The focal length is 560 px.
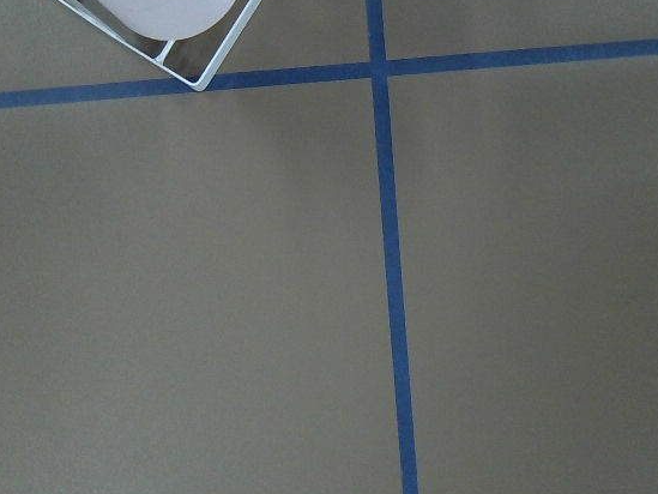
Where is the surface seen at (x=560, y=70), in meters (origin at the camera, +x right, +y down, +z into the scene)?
(0.143, -0.109, 0.341)

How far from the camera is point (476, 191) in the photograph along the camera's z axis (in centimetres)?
34.5

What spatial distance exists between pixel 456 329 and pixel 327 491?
0.431 feet

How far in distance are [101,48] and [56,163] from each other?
0.253 feet

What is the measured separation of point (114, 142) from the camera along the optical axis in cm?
35.1

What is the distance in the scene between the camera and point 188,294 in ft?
1.160

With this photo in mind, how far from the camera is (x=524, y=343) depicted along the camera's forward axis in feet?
1.144

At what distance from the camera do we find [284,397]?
1.164ft

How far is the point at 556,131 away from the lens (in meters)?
0.342

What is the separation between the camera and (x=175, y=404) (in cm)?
35.7

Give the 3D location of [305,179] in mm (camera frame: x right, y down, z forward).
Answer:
(-15, -42, 348)

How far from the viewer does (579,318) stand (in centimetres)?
34.7

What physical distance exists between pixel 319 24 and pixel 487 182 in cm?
14.3

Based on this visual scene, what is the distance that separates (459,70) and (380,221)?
0.106 meters

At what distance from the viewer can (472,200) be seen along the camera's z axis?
34.6cm

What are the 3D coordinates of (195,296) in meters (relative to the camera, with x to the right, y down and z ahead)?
(-0.084, 0.031, 0.354)

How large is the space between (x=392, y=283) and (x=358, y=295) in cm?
2.2

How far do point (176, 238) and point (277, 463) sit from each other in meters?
0.156
